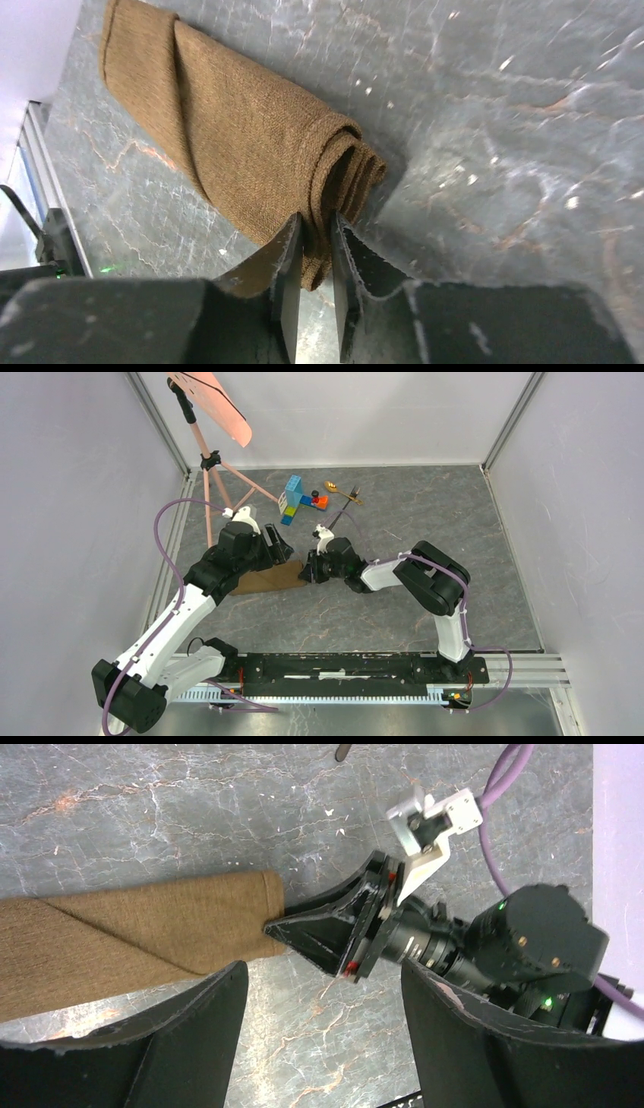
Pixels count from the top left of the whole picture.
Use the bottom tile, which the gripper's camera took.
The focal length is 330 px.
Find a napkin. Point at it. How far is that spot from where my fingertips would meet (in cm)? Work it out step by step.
Where the fingertips would meet: pixel (322, 968), depth ≈ 14.9 cm
Napkin: pixel (152, 926), depth ≈ 26.2 cm
Forward = object depth - fingertip depth = 26.2 - 14.9 = 11.3 cm
Right of the fingertips ≈ -13.8 cm
Down from the fingertips ≈ -1.9 cm
Distance = sqrt(forward^2 + right^2 + down^2) = sqrt(11.3^2 + (-13.8)^2 + (-1.9)^2) = 17.9 cm
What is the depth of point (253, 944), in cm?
29.9
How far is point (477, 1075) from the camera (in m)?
0.074
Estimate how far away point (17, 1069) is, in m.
0.043
